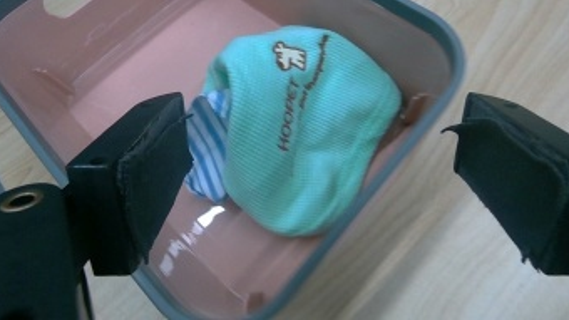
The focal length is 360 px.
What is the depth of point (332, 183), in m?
0.232
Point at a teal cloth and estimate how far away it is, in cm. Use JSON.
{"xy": [315, 108], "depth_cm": 24.3}
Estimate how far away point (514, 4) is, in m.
0.303
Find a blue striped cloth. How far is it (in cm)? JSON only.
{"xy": [208, 113], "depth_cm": 21.3}
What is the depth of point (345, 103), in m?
0.242
